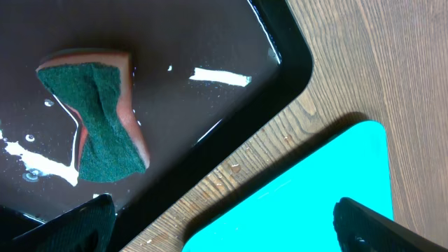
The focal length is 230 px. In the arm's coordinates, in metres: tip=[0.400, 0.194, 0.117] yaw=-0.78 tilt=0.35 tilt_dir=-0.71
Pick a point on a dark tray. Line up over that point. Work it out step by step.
Dark tray: at (199, 116)
Spot straight below the gripper: (176, 110)
Gap right in the picture ≈ 0.020 m
Gap up in the picture ≈ -0.007 m
Picture right, in the arm's axes = (cos(yaw), sin(yaw)) = (cos(-0.78), sin(-0.78)) = (0.711, -0.703)
Picture up, in the arm's axes = (-sin(yaw), cos(yaw)) = (0.703, 0.711)
Move = gap right × picture right + gap up × picture up = 0.020 × (0.711, -0.703) + (-0.007) × (0.703, 0.711) = (0.009, -0.019) m
Target = tip + move = (0.400, 0.194) + (0.009, -0.019) = (0.409, 0.175) m
Distance to move = √(0.009² + (-0.019)²) = 0.021 m
Lined up to begin with (within 0.02 m)? 0.021 ≥ 0.02, so no
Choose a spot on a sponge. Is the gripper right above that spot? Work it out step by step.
Sponge: at (86, 78)
Spot straight below the gripper: (176, 110)
Gap right in the picture ≈ -0.057 m
Gap up in the picture ≈ 0.039 m
Picture right, in the arm's axes = (cos(yaw), sin(yaw)) = (cos(-0.78), sin(-0.78)) = (0.711, -0.703)
Picture up, in the arm's axes = (-sin(yaw), cos(yaw)) = (0.703, 0.711)
Move = gap right × picture right + gap up × picture up = -0.057 × (0.711, -0.703) + 0.039 × (0.703, 0.711) = (-0.013, 0.068) m
Target = tip + move = (0.400, 0.194) + (-0.013, 0.068) = (0.387, 0.262) m
Distance to move = √((-0.013)² + 0.068²) = 0.069 m
Lined up (within 0.02 m)? 0.069 ≥ 0.02, so no
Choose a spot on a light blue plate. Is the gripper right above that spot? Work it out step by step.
Light blue plate: at (281, 221)
Spot straight below the gripper: (176, 110)
Gap right in the picture ≈ 0.132 m
Gap up in the picture ≈ -0.182 m
Picture right, in the arm's axes = (cos(yaw), sin(yaw)) = (cos(-0.78), sin(-0.78)) = (0.711, -0.703)
Picture up, in the arm's axes = (-sin(yaw), cos(yaw)) = (0.703, 0.711)
Move = gap right × picture right + gap up × picture up = 0.132 × (0.711, -0.703) + (-0.182) × (0.703, 0.711) = (-0.034, -0.222) m
Target = tip + move = (0.400, 0.194) + (-0.034, -0.222) = (0.366, -0.028) m
Distance to move = √((-0.034)² + (-0.222)²) = 0.225 m
Lined up (within 0.02 m)? 0.225 ≥ 0.02, so no
